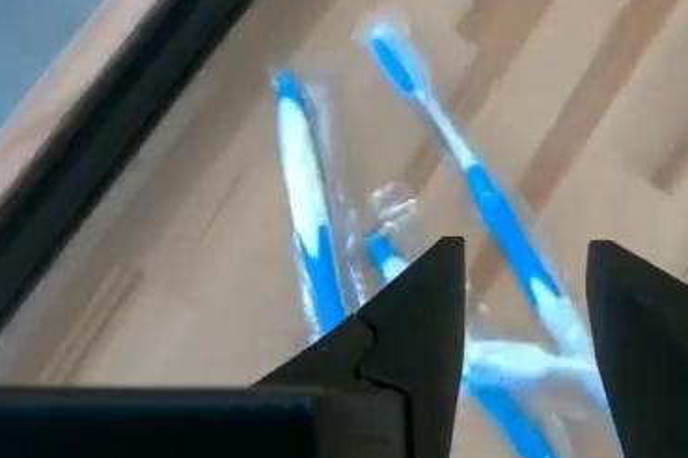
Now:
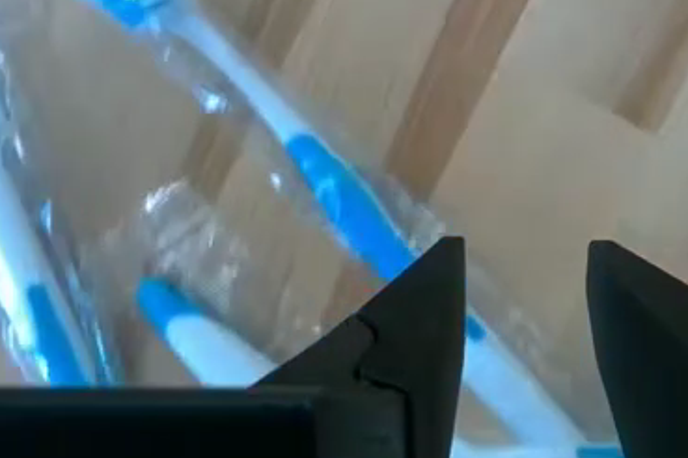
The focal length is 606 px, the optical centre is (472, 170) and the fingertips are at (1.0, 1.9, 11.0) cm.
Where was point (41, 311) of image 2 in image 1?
[325, 240]
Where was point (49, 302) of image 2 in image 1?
[328, 236]
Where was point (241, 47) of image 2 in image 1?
[447, 112]
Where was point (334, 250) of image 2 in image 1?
[482, 233]
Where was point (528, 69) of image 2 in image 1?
[603, 150]
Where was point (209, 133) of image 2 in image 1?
[423, 157]
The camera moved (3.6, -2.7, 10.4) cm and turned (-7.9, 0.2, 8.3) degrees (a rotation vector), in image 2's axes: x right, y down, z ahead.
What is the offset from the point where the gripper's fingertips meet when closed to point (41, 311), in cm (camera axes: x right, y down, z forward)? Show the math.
Same point in image 1: (325, 240)
Lens distortion: small
Without the rotation = (325, 240) rotated by (7.9, -0.2, -8.3) degrees = (330, 177)
Disparity in x = 330 - 41 = 289 px
Pixels from centre = 330 - 472 = -142 px
Depth = (focal length * move right - pixels from centre * move ahead) / disparity = (606 * 3.6 - (-142) * 10.4) / 289 = (2181.6 - (-1476.8)) / 289 = 3658.4 / 289 = 12.7 cm
Right of the camera ~ -9.2 cm
Down from the camera ~ 3.0 cm
Offset = (right, down, depth) - fingertips = (-9.2, 3.0, 12.7) - (1.0, 1.9, 11.0) = (-10.2, 1.1, 1.7) cm
If I closed now, would that point be between the fingertips? no
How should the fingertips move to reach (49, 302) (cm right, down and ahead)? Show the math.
Same point in image 1: (328, 236)
Lens distortion: small
Without the rotation = (328, 236) rotated by (7.9, -0.2, -8.3) degrees = (332, 173)
Disparity in x = 332 - 49 = 283 px
Pixels from centre = 332 - 472 = -140 px
Depth = (focal length * move right - pixels from centre * move ahead) / disparity = (606 * 3.6 - (-140) * 10.4) / 283 = (2181.6 - (-1456)) / 283 = 3637.6 / 283 = 12.9 cm
Right of the camera = (x - centre x) * depth / focal length = (49 - 472) * 12.9 / 606 = -9.0 cm
Down from the camera = (y - centre y) * depth / focal length = (302 - 170) * 12.9 / 606 = 2.8 cm
Offset = (right, down, depth) - fingertips = (-9.0, 2.8, 12.9) - (1.0, 1.9, 11.0) = (-10.0, 0.9, 1.9) cm
If I closed now, would that point be between the fingertips? no
